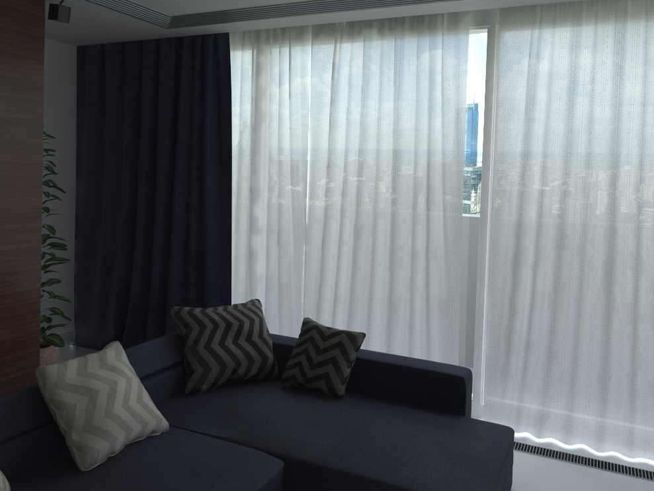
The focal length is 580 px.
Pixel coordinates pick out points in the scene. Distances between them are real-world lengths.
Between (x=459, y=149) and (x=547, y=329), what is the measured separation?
1196 millimetres

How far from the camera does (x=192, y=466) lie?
248 centimetres

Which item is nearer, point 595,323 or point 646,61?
point 646,61

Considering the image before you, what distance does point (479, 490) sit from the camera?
2.44 metres

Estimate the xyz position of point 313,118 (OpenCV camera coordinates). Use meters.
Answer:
(-0.09, -0.89, 4.07)

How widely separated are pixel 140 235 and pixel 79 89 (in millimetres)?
1419

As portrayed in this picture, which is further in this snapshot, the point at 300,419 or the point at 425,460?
the point at 300,419

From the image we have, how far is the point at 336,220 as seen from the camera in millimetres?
4109

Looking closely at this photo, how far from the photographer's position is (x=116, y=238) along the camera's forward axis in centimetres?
487

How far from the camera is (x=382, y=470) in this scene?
8.31 feet

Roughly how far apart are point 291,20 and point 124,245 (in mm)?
2302

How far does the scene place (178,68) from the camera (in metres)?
4.49

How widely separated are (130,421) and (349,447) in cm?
96

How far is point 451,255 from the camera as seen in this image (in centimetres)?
375

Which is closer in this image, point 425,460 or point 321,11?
point 425,460

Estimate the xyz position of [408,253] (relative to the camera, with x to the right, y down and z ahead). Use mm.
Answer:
(540, 48, 3906)

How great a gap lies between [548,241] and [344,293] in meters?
1.40

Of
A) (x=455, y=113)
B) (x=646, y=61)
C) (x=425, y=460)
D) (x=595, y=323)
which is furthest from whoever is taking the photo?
(x=455, y=113)

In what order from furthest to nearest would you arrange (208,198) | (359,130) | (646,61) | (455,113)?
(208,198)
(359,130)
(455,113)
(646,61)

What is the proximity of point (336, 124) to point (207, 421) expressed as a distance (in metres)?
2.08

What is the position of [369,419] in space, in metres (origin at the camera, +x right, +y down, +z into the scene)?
(0.21, 0.85, 2.98)

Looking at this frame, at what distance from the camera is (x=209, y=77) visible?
4.30m

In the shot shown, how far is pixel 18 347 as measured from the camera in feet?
11.5
